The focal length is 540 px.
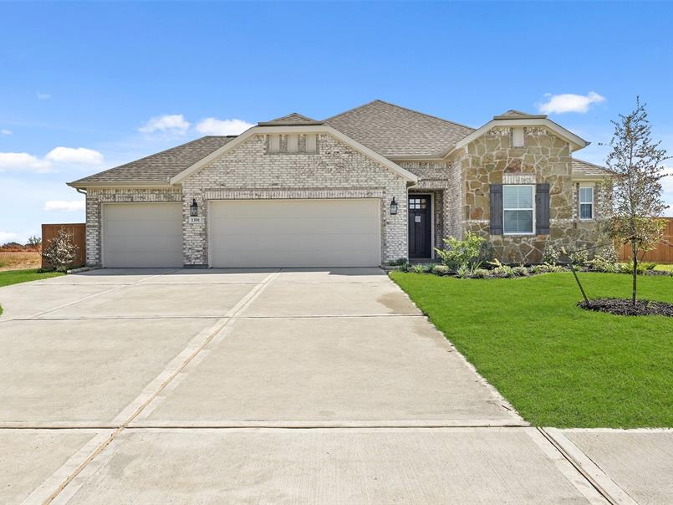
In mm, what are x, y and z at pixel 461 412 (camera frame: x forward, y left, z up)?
(4697, -1072, -1371)

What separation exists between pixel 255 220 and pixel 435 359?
495 inches

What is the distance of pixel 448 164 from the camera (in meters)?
19.8

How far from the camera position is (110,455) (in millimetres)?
3842

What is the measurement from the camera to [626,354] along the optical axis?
6229mm

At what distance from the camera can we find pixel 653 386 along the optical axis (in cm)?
524

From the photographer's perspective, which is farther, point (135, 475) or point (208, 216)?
point (208, 216)

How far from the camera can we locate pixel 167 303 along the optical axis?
10.4 m

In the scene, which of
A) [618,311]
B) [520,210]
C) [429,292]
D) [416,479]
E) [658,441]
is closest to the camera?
[416,479]

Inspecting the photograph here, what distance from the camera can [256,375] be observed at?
5.77 m

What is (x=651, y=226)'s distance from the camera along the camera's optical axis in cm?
931

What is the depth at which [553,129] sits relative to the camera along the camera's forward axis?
17.1 meters

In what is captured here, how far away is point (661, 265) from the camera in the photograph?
18746 mm

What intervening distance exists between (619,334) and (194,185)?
14089mm

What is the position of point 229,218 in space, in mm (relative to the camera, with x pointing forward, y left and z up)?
(18154, 3593, 1137)

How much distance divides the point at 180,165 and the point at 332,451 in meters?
17.6

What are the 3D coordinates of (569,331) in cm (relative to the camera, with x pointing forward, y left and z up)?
(743, -314, -106)

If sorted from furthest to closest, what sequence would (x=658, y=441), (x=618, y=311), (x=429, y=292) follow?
(x=429, y=292) > (x=618, y=311) > (x=658, y=441)

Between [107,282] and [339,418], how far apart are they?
11.8 m

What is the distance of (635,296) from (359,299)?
482 centimetres

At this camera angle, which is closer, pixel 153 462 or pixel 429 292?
pixel 153 462

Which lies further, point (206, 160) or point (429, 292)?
point (206, 160)

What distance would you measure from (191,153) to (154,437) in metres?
18.4
